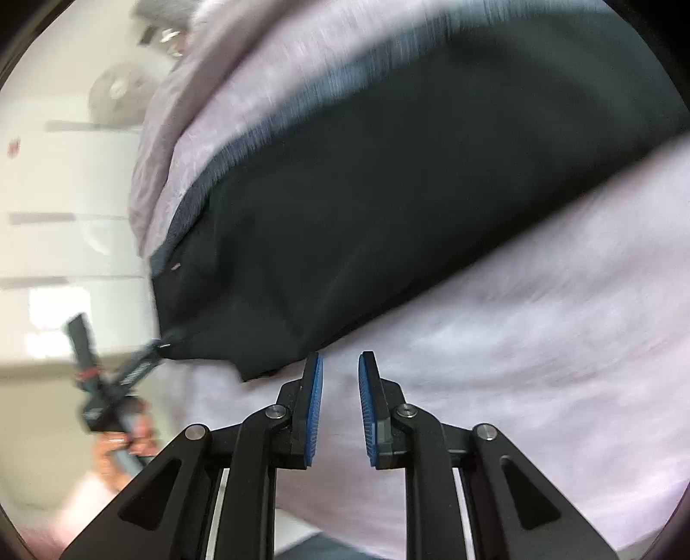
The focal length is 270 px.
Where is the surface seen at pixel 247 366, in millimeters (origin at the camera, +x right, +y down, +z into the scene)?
(-80, 70, 224)

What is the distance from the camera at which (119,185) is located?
1.076m

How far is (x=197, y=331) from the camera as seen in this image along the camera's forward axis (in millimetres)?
301

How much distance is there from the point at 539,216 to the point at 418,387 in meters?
0.116

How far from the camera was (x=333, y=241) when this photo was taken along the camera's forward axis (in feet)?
0.543

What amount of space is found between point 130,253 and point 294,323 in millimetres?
1421

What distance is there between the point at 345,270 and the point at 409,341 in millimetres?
57

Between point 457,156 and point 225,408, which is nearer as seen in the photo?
point 457,156

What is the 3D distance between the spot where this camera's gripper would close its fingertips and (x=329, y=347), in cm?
5.8

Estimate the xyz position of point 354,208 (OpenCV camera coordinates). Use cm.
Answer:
(1.1, -4.8, 15.3)

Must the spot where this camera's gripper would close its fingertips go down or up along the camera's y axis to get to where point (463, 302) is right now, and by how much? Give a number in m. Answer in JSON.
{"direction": "up", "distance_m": 0.030}

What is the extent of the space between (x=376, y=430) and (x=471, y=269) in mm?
95

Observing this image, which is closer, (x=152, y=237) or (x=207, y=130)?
(x=207, y=130)

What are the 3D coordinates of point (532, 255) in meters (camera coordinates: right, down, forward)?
(0.095, -0.017, 0.103)

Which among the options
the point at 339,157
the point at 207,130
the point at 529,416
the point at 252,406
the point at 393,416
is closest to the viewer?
the point at 393,416

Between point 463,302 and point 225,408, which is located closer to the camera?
point 463,302

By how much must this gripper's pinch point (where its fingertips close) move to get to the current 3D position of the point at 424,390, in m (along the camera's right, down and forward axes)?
(0.051, 0.023, 0.012)

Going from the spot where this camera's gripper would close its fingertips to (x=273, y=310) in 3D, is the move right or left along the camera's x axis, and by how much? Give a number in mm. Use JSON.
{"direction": "left", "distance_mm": 52}

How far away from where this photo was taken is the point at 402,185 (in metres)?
0.133

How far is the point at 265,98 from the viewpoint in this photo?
0.229m

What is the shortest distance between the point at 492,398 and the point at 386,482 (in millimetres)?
97

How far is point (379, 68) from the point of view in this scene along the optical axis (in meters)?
0.139

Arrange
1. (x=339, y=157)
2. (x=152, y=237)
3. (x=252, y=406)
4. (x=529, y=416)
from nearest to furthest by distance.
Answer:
1. (x=529, y=416)
2. (x=339, y=157)
3. (x=252, y=406)
4. (x=152, y=237)

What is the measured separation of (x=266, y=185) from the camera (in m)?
0.205

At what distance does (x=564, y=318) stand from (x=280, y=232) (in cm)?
19.2

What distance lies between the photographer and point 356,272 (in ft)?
0.499

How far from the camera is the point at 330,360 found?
18.6 centimetres
